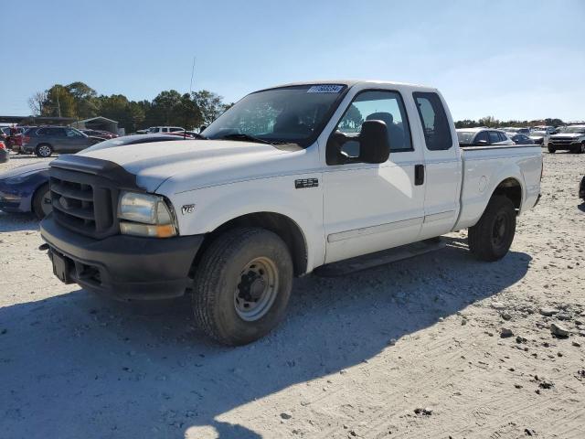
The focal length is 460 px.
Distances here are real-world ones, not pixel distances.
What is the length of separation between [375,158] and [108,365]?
2405 mm

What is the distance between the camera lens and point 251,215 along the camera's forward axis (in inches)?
134

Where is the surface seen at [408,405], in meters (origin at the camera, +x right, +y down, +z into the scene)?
(0.69, 1.11, 2.76)

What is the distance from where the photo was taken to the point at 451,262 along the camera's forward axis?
18.5ft

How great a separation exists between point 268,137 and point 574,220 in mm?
6715

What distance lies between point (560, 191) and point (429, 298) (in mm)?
9450

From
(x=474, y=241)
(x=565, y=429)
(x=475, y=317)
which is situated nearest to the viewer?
(x=565, y=429)

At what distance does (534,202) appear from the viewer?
20.0 ft

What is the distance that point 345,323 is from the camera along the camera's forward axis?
388 cm

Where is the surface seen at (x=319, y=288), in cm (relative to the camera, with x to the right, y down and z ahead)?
(27, 70, 466)

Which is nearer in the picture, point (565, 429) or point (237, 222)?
point (565, 429)

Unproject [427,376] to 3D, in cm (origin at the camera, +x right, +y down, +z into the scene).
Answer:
(90, 105, 308)

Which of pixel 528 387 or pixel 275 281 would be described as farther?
pixel 275 281

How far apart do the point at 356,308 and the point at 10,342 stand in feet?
9.08

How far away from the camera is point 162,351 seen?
10.9ft

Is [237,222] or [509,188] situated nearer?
[237,222]

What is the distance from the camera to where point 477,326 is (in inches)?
152

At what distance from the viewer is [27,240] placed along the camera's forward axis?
6297 millimetres

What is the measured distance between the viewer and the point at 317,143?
3.58 m

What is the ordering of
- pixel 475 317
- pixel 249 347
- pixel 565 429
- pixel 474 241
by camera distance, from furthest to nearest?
pixel 474 241
pixel 475 317
pixel 249 347
pixel 565 429

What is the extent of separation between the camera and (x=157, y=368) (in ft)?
10.1

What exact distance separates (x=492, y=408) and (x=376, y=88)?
276cm

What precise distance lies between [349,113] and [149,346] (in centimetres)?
244
